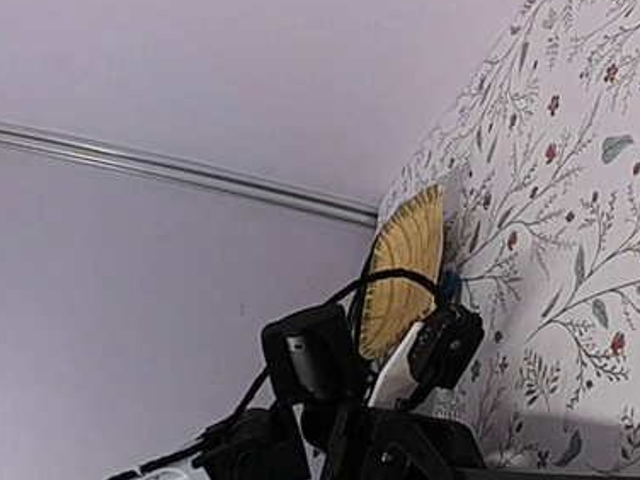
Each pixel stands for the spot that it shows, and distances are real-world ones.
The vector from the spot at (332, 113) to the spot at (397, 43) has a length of 16.6 centimetres.
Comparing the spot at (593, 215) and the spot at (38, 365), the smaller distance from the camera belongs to the spot at (593, 215).
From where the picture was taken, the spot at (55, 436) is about 75.5 centimetres away.
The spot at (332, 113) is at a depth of 73.3 centimetres.
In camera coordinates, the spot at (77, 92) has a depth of 76.8 centimetres.
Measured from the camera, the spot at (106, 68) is 70.7 centimetres away.
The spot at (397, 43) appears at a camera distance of 58.7 centimetres.
